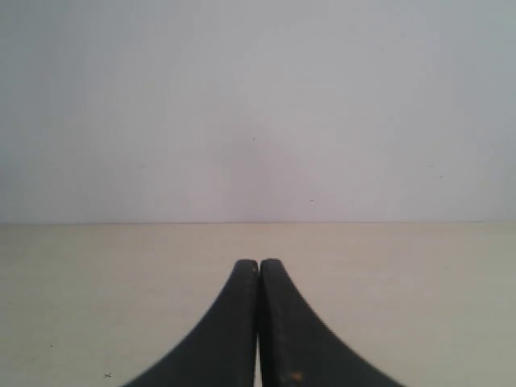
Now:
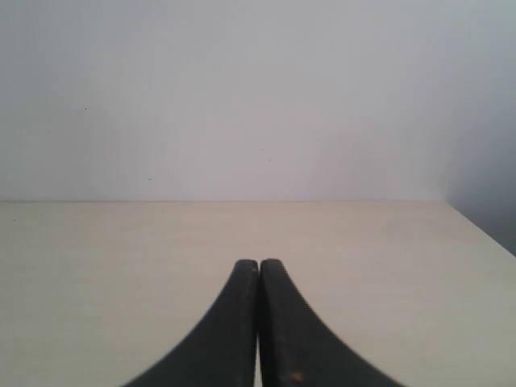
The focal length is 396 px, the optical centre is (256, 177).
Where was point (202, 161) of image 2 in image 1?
[368, 182]
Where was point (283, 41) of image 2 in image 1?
[456, 48]
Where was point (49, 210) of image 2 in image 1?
[230, 230]
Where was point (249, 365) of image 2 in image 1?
on the gripper
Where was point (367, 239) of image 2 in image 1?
out of view
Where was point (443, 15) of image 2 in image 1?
out of view
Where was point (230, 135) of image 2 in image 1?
[397, 153]
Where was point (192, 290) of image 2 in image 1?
[369, 316]
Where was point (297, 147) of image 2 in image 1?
[478, 161]
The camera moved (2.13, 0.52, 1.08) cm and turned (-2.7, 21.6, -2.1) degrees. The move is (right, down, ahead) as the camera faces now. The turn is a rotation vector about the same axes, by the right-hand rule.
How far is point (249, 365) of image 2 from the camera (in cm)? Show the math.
Same point in image 1: it moves with the camera, so can't triangulate
Depth ≈ 6.8 cm
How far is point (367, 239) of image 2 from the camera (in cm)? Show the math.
Same point in image 1: out of view, so can't triangulate
Depth ≈ 60.8 cm
